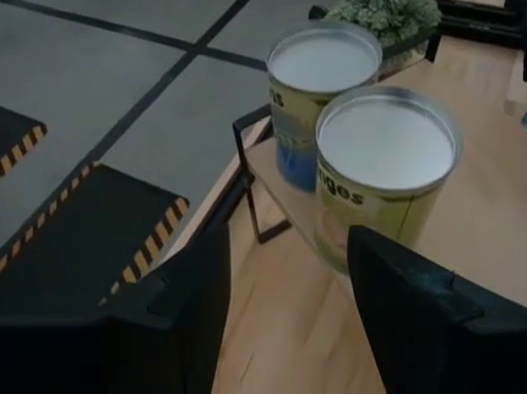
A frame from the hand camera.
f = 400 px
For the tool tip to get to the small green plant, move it 0.133 m right, 0.091 m up and 0.416 m forward.
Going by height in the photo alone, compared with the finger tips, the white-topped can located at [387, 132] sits higher.
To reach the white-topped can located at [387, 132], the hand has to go right.
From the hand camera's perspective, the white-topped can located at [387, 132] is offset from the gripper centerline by 0.010 m up.
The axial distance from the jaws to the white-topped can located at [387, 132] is 0.091 m.
